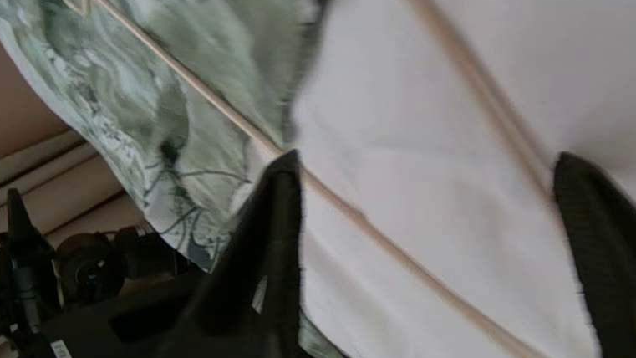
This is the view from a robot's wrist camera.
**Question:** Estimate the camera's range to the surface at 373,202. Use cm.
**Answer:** 19.3cm

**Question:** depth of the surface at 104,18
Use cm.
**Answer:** 30.7cm

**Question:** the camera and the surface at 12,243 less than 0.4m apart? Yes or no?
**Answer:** no

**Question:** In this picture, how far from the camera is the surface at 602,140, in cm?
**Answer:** 11.2cm

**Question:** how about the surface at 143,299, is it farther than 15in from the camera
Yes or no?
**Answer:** yes

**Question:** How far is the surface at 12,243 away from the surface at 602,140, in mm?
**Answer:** 748mm

